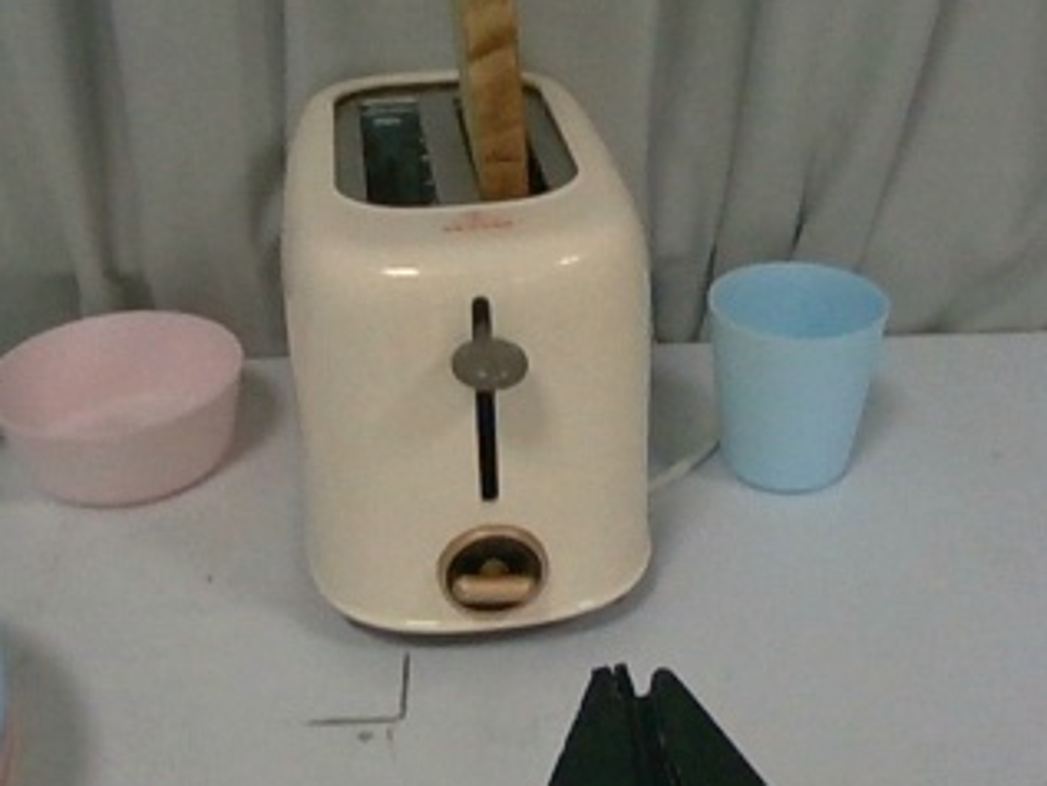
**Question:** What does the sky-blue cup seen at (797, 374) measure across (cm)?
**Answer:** 6.3cm

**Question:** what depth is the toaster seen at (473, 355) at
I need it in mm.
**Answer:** 411mm

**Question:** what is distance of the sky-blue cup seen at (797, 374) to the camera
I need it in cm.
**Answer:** 52.4cm

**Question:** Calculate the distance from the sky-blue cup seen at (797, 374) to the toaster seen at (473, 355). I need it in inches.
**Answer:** 6.7in

